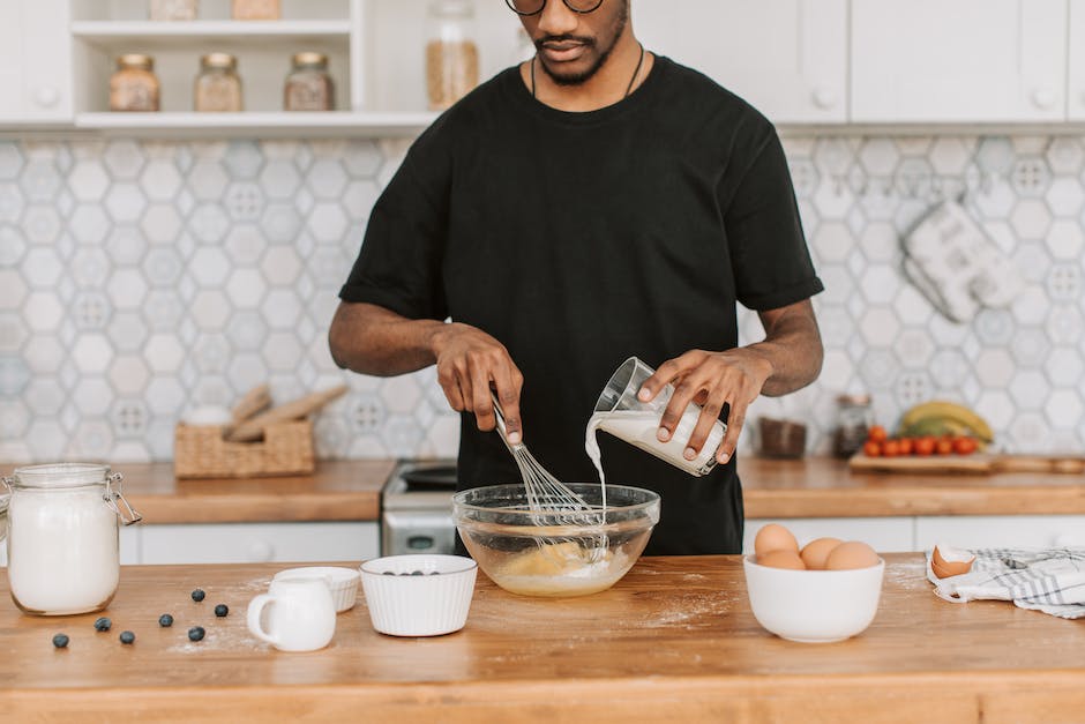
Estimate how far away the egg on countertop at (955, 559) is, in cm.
137.0
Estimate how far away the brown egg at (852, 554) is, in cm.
114.8
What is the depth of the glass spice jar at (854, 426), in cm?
297.7
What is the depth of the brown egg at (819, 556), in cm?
118.9
